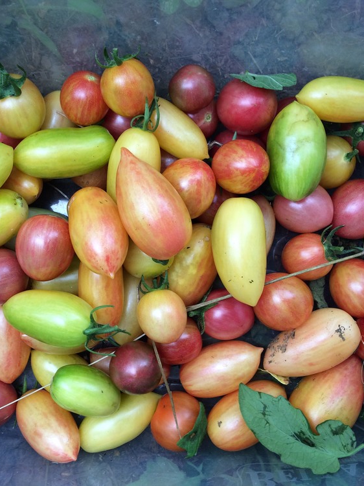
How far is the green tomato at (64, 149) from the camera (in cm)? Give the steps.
Endpoints: (14, 154), (113, 146)
Real size ≈ 5.3 cm
Size in the image = √((113 - 14)² + (154 - 146)²) = 99 px
Focal length ≈ 480 px
Distance from the camera = focal length × real size / size in the image = 480 × 5.3 / 99 = 25.7 cm
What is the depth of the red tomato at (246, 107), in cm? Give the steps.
Endpoints: (216, 107), (277, 107)
Real size ≈ 3.4 cm
Size in the image = 277 - 216 = 61 px
Distance from the camera = focal length × real size / size in the image = 480 × 3.4 / 61 = 26.8 cm
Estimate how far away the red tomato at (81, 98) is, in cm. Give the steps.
Endpoints: (83, 70), (83, 126)
Real size ≈ 3.0 cm
Size in the image = 126 - 70 = 56 px
Distance from the camera = focal length × real size / size in the image = 480 × 3.0 / 56 = 25.7 cm
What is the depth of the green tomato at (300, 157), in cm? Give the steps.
Endpoints: (295, 100), (295, 201)
Real size ≈ 5.3 cm
Size in the image = 201 - 100 = 101 px
Distance from the camera = focal length × real size / size in the image = 480 × 5.3 / 101 = 25.2 cm
